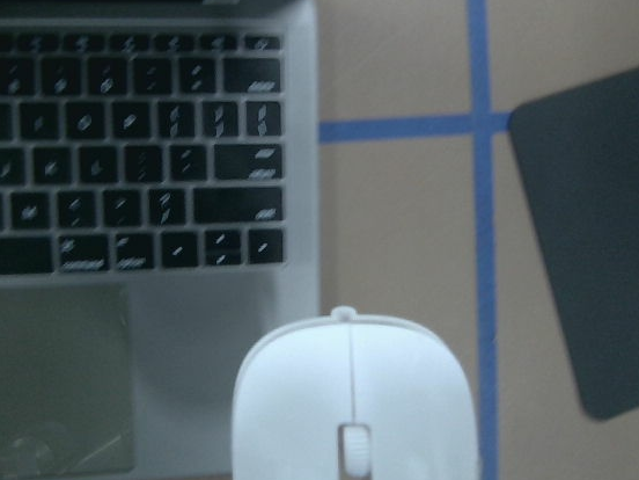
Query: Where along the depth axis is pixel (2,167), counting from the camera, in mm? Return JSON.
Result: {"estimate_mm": 231}
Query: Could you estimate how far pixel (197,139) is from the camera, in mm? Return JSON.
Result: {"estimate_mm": 240}
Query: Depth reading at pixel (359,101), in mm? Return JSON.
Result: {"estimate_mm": 254}
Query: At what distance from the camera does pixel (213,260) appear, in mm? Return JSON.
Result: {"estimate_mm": 245}
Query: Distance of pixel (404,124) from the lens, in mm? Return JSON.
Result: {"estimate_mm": 258}
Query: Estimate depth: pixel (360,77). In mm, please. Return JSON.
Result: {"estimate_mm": 253}
